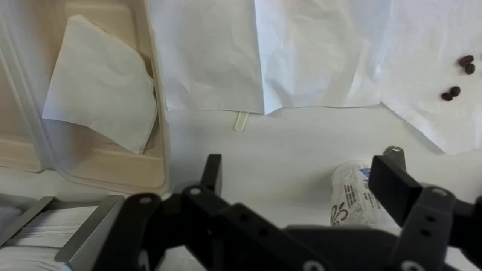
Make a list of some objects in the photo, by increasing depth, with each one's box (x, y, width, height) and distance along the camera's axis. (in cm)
1. white plastic wrapped roll: [331, 161, 67, 69]; 23.6 cm
2. coffee bean: [458, 55, 16, 12]; 24.9 cm
3. coffee bean: [465, 64, 11, 11]; 25.2 cm
4. white paper napkin: [149, 0, 243, 114]; 26.1 cm
5. coffee bean: [450, 86, 11, 11]; 26.3 cm
6. white paper napkin: [380, 0, 102, 154]; 26.5 cm
7. coffee bean: [441, 93, 12, 8]; 26.6 cm
8. beige plastic tray: [0, 0, 169, 194]; 28.3 cm
9. white paper napkin: [43, 15, 114, 139]; 31.0 cm
10. beige plastic tray: [0, 55, 43, 117]; 36.5 cm

